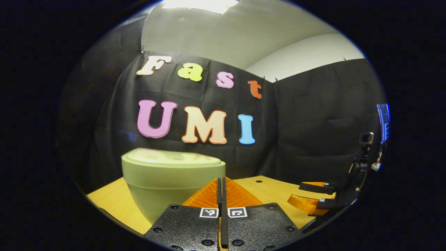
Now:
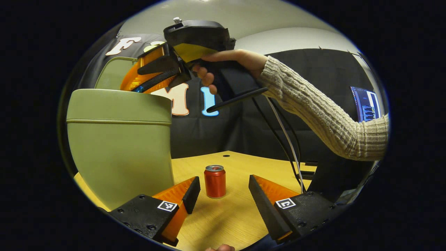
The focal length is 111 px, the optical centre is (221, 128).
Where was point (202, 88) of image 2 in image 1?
[239, 116]
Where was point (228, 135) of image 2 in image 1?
[263, 160]
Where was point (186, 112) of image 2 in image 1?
[224, 141]
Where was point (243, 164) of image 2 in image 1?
[273, 190]
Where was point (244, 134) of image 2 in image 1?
[278, 160]
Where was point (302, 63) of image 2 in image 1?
[333, 81]
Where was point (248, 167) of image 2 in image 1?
[277, 194]
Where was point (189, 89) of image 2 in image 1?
[227, 117]
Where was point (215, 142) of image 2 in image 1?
[250, 168]
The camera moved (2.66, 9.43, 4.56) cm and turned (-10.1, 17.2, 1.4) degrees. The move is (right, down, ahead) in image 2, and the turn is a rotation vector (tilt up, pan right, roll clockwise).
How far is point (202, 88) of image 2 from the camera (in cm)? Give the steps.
Match in image 1: (239, 116)
Lens distortion: too large to triangulate
Depth by eye ≈ 86.9 cm
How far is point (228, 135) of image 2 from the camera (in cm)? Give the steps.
Match in image 1: (263, 160)
Lens distortion: too large to triangulate
Depth by eye ≈ 105.1 cm
